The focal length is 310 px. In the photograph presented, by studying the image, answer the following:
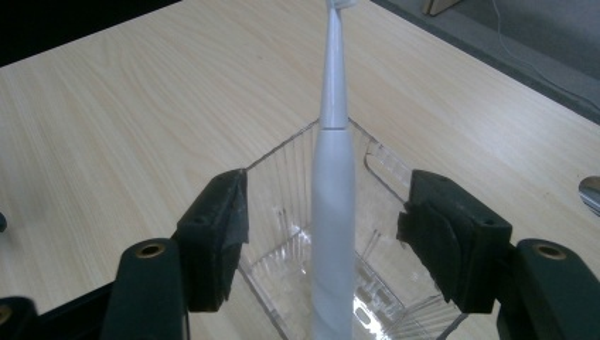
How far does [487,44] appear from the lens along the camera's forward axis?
1.571 m

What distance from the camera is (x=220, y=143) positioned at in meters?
0.309

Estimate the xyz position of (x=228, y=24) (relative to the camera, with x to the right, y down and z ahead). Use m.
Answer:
(-0.097, -0.203, 0.424)

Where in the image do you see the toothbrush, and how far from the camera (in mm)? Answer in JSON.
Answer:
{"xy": [330, 176], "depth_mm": 143}

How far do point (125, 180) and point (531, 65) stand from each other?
1.844m

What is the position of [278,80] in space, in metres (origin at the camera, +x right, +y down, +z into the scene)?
(-0.024, -0.107, 0.363)

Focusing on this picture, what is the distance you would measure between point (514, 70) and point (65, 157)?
1794mm

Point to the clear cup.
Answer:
(283,184)

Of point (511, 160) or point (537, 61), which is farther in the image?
point (537, 61)

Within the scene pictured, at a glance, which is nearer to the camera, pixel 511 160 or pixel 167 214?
pixel 167 214

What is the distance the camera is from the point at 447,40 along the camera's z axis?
1589mm

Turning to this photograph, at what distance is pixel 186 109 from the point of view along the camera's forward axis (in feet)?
1.099

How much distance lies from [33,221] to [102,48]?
244 millimetres

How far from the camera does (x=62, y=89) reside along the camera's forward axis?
35.4cm

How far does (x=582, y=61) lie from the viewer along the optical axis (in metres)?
1.499

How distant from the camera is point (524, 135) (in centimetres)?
31.8

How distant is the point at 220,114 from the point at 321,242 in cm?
22.7

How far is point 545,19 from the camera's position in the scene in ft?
5.540

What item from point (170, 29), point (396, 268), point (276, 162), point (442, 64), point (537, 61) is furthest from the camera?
point (537, 61)
